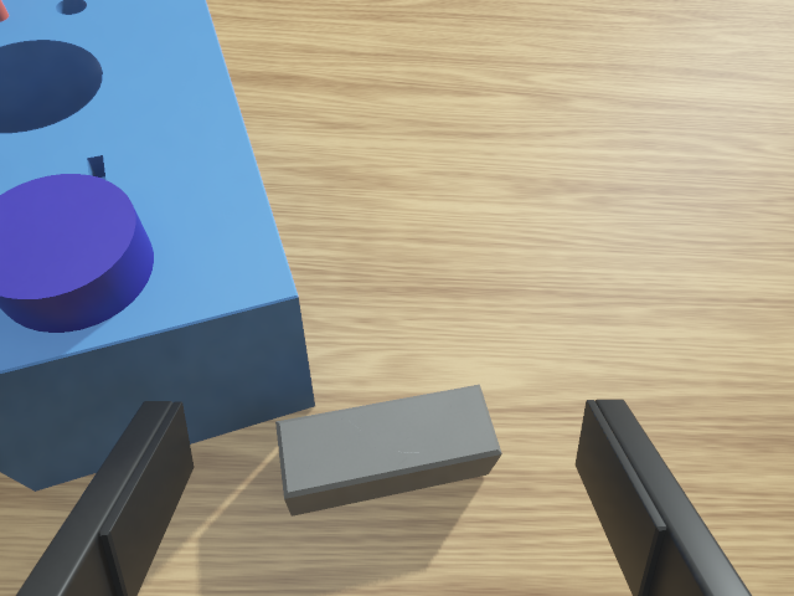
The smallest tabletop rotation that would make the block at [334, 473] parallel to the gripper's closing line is 12 deg.
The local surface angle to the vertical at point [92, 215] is 90 deg.
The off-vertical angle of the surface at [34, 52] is 0 deg.
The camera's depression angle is 57 deg.
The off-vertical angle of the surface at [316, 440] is 90 deg.
